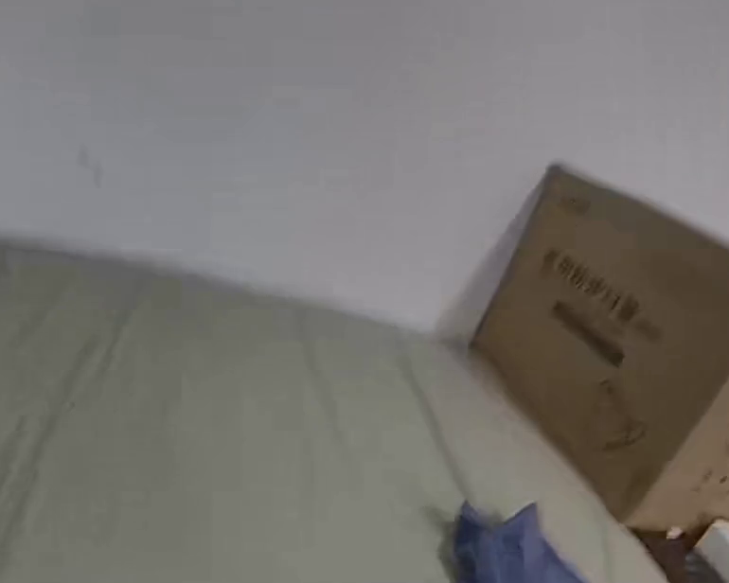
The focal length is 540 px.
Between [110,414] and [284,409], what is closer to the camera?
[110,414]

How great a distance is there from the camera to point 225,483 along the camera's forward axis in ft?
1.575

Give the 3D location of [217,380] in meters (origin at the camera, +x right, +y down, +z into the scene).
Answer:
(-0.185, 0.112, 0.658)

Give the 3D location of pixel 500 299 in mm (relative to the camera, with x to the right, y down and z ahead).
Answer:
(324, 8, 1293)

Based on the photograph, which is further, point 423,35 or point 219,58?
point 423,35

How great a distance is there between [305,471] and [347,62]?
75.6 cm

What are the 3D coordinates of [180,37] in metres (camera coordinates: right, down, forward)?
(-0.277, -0.455, 0.852)

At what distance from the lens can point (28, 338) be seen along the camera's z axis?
566mm

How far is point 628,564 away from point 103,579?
74.7cm

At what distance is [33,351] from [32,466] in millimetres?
211

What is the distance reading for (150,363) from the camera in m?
0.629

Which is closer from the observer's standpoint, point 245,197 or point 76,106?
point 76,106

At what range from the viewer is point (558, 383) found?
1.068 m

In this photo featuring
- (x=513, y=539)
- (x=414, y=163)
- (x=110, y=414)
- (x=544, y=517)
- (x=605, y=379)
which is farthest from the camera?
(x=414, y=163)

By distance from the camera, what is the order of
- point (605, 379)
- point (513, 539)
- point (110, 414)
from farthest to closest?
point (605, 379) → point (513, 539) → point (110, 414)

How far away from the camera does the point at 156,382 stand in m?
0.596

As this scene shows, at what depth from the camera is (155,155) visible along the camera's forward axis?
90.5cm

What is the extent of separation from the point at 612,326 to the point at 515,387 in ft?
0.881

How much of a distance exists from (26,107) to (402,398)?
0.799 meters

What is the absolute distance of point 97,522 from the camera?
0.358 m

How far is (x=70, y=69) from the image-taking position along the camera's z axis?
31.25 inches

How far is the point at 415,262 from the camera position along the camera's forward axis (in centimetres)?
119.5

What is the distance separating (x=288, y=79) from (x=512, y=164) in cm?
52.2
